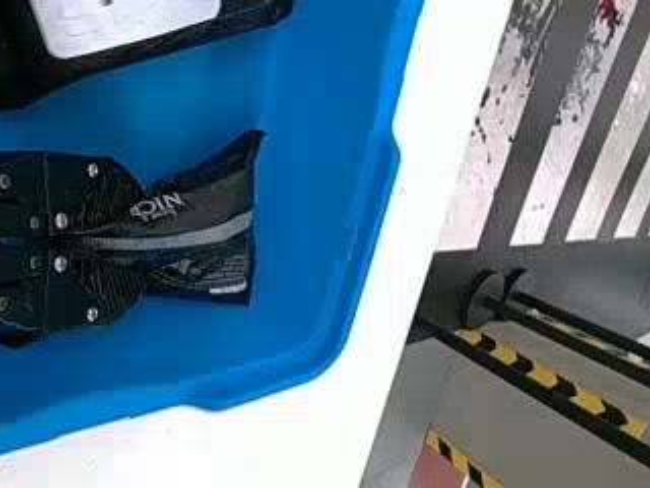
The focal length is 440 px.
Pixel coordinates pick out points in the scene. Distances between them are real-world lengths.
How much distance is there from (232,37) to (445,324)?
2.17 metres

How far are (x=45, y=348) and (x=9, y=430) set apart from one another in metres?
0.03

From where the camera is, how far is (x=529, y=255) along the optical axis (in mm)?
2568

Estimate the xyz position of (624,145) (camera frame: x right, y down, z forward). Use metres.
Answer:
(1.864, -0.618, 2.907)

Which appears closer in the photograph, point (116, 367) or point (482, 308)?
point (116, 367)

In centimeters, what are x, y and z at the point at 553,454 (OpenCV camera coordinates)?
(100.9, 93.7, 204.1)

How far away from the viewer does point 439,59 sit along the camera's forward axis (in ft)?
1.00

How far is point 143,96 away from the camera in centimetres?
18.8

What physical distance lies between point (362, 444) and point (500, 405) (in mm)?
2042

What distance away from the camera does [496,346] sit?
7.463ft

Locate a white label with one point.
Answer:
(131, 19)

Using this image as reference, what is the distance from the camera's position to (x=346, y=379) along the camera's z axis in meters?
0.37

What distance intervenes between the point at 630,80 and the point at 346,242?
3050 millimetres

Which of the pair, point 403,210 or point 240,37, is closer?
point 240,37

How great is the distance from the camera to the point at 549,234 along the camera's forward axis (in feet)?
8.69

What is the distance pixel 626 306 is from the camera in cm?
457.8

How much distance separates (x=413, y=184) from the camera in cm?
33.4

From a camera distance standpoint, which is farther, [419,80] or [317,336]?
[419,80]
